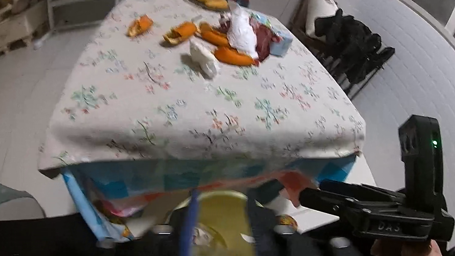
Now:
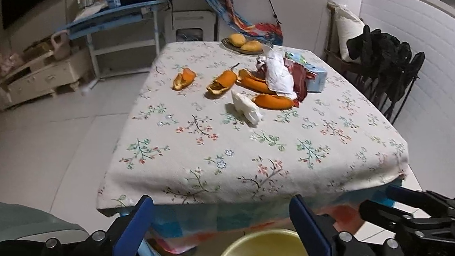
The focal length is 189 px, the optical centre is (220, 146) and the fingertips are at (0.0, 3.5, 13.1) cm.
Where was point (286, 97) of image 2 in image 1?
[247, 55]
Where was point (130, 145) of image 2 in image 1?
[73, 93]
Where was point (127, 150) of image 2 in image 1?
[70, 99]
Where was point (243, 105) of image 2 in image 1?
[201, 55]
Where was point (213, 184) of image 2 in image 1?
[162, 137]
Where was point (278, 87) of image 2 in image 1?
[239, 44]
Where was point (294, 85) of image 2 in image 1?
[257, 45]
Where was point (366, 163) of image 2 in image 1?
[324, 133]
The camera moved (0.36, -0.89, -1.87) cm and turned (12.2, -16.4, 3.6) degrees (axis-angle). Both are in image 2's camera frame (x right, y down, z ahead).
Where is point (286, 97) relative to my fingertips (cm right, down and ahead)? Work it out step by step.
Match in image 1: (247, 55)
Lens distortion: too large to triangulate
Estimated depth ≈ 27.8 cm
Right of the camera ≈ 10.4 cm
Down from the camera ≈ -7.6 cm
Offset = (right, down, depth) - fingertips = (10.4, -7.6, 27.8) - (0.0, 3.5, 13.1) = (10.4, -11.1, 14.7) cm
Would the fingertips close on that exact spot? no
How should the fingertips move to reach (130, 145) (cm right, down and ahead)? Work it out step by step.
Match in image 1: (73, 93)
Lens distortion: too large to triangulate
Estimated depth ≈ 20.5 cm
Right of the camera ≈ -10.7 cm
Down from the camera ≈ -0.1 cm
Offset = (right, down, depth) - fingertips = (-10.7, -0.1, 20.5) - (0.0, 3.5, 13.1) = (-10.7, -3.6, 7.4) cm
Would the fingertips close on that exact spot? no
